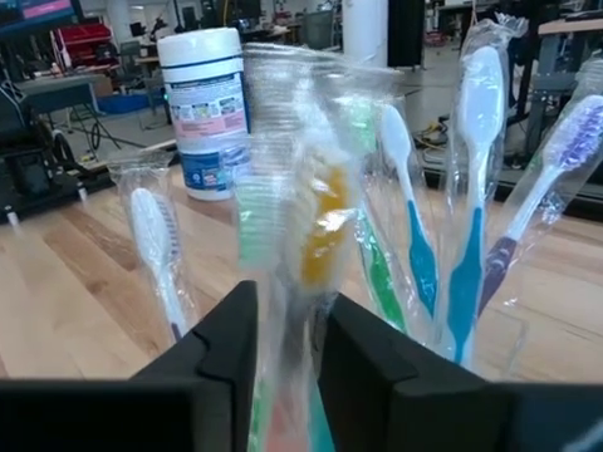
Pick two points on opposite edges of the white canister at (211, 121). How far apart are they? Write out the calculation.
True size ≈ 21.2 cm
Edge pixels: (196, 32), (224, 199)
Size in pixels = √((224 − 196)² + (199 − 32)²) = 169 px
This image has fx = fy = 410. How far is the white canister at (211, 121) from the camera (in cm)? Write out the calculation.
Distance = focal length × true size ÷ size in pixels = 410 × 21.2 ÷ 169 = 51.4 cm
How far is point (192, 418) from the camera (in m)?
0.036
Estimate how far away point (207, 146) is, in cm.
53.3
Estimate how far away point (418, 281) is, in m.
0.194
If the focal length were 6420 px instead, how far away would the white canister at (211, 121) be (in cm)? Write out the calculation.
Distance = focal length × true size ÷ size in pixels = 6420 × 21.2 ÷ 169 = 805.3 cm
